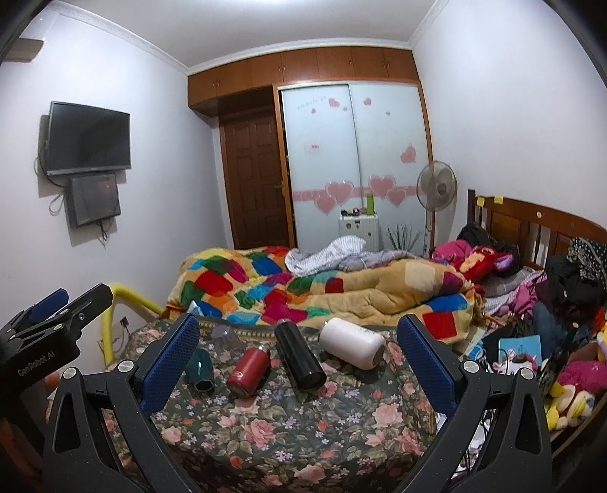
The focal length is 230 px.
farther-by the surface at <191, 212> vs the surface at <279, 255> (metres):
0.93
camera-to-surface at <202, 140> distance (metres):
2.42
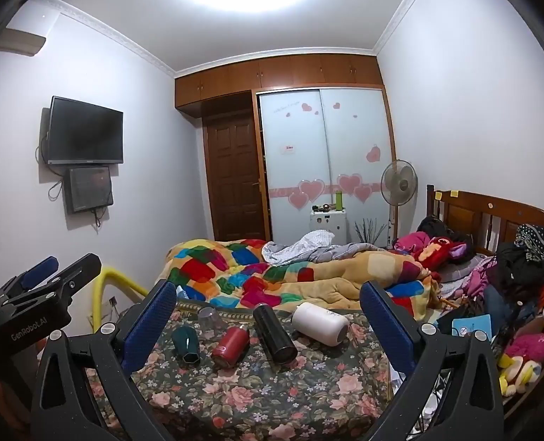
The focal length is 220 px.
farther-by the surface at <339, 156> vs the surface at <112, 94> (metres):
1.00
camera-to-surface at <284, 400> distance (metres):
0.32
